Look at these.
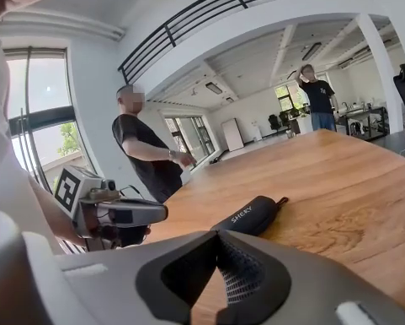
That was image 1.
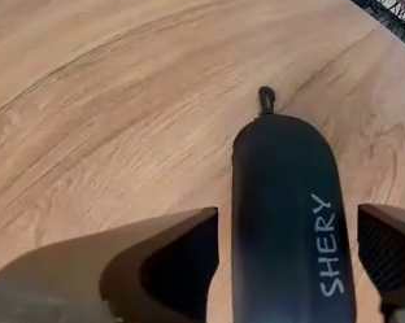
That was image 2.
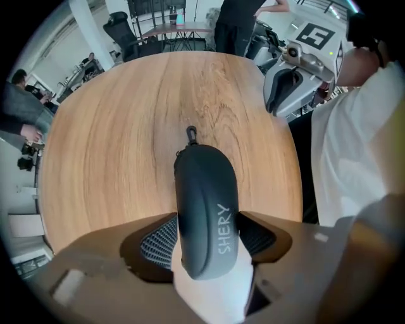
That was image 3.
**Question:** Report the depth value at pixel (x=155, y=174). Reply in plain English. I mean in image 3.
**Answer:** 5.2 in from the camera.

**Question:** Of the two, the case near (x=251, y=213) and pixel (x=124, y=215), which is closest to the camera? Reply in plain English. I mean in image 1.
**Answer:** Pixel (x=124, y=215) is nearer the lens.

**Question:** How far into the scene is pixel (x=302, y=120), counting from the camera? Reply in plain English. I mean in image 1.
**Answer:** Roughly 104.9 in.

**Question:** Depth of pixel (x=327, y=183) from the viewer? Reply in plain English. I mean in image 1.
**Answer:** Approximately 8.6 in.

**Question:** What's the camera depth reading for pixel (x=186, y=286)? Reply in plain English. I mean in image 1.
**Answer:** It's about 2.5 in away.

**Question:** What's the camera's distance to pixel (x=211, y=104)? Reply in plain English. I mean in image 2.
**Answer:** 7.0 in, roughly.

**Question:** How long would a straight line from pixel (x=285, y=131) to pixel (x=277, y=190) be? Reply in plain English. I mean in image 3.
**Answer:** Roughly 5.5 in in a straight line.

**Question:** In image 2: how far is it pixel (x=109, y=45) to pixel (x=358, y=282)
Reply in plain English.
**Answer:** Approximately 13.1 in.

